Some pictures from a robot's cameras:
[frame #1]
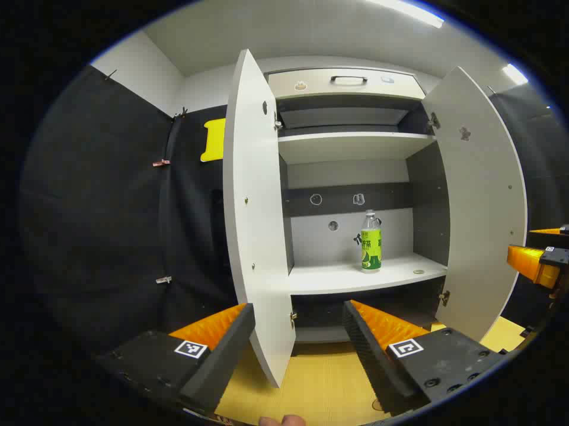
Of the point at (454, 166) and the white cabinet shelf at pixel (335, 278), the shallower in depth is the point at (454, 166).
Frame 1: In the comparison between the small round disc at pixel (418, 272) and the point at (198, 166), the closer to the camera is the small round disc at pixel (418, 272).
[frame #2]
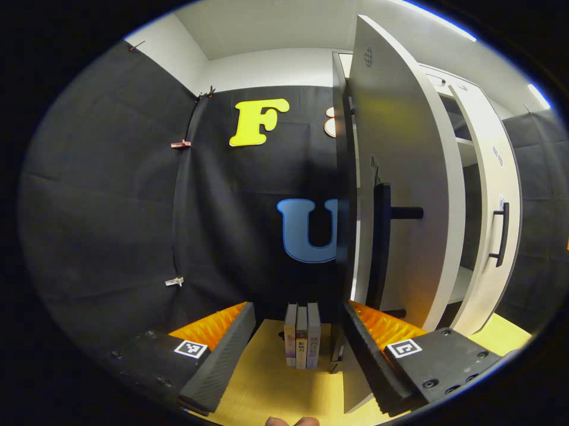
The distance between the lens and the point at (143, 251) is 568mm.
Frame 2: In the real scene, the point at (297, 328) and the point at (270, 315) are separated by 463mm, point to point.
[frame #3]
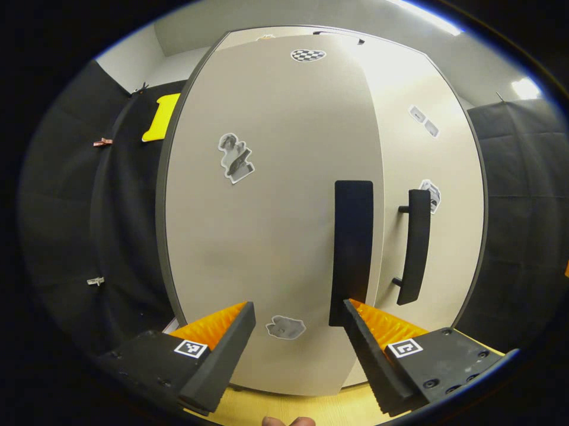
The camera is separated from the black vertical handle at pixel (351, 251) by 137mm.
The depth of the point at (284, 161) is 188mm.
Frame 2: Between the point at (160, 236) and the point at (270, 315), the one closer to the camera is the point at (160, 236).
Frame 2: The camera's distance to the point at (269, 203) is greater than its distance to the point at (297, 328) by 399mm.
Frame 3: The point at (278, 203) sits 191mm from the camera.
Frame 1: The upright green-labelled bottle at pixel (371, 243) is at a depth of 523mm.
